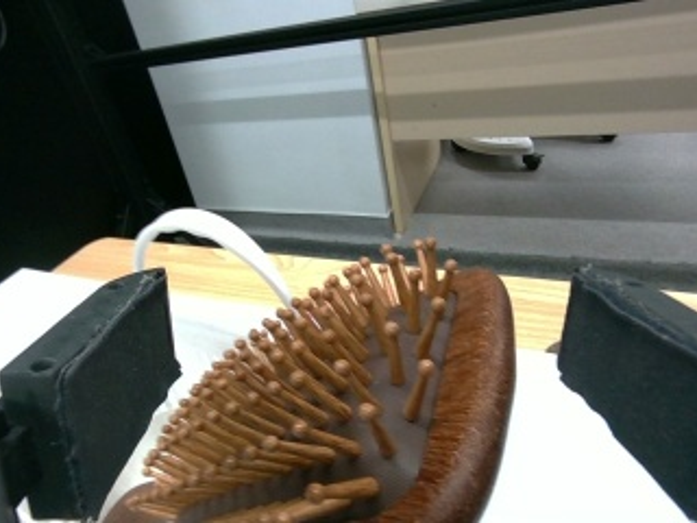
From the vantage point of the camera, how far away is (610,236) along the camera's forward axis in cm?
137.0

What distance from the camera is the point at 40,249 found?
132.5 centimetres

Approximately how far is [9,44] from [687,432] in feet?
5.099

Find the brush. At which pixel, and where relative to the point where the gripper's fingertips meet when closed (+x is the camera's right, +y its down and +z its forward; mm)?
[356, 402], offset (-2, 16, -36)

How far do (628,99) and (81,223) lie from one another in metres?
1.523

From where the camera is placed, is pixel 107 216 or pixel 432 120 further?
pixel 107 216

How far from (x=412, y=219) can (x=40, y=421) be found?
1.599 metres

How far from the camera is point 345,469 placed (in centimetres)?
7.1

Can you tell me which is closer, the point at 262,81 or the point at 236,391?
the point at 236,391

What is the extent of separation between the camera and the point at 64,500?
0.066 meters

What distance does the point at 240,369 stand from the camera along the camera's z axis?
0.096 meters

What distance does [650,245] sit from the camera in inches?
51.80

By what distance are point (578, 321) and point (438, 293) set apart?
0.087ft

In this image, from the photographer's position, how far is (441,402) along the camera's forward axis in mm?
89

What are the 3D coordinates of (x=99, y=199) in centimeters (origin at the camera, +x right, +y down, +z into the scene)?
(-78.4, -19.5, 144.7)

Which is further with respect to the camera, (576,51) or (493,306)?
(576,51)

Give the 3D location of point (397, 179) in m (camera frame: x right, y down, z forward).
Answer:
(0.150, -0.254, 1.483)

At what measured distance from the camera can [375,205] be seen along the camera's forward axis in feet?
4.980
